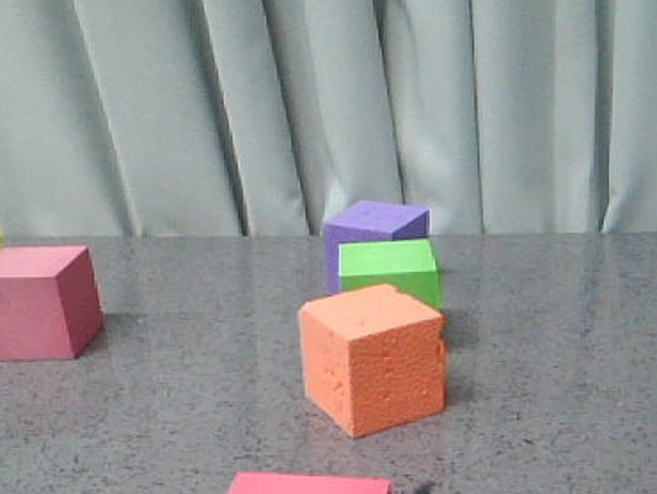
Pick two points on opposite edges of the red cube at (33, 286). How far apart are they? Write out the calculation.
Actual size ≈ 7.6 cm
Endpoints: (32, 248), (36, 358)
Size in the image = √((36 − 32)² + (358 − 248)²) = 110 px
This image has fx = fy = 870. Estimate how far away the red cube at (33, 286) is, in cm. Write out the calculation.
Distance = focal length × actual size ÷ size in the image = 870 × 7.6 ÷ 110 = 60.1 cm
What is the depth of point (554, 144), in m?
0.756
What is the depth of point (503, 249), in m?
0.747
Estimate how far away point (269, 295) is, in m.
0.680
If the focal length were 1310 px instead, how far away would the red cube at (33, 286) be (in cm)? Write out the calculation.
Distance = focal length × actual size ÷ size in the image = 1310 × 7.6 ÷ 110 = 90.5 cm
